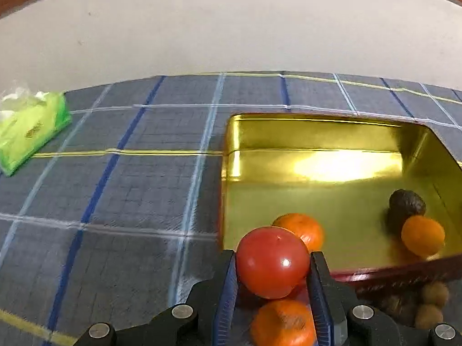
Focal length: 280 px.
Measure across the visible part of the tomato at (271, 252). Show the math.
True span ≈ 3.0 cm
Opposite edges: (270, 225), (275, 299)
Span in pixels = √((275 - 270)² + (299 - 225)²) = 74 px
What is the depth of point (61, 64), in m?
0.490
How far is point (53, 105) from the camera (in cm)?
29.6
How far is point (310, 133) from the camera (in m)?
0.298
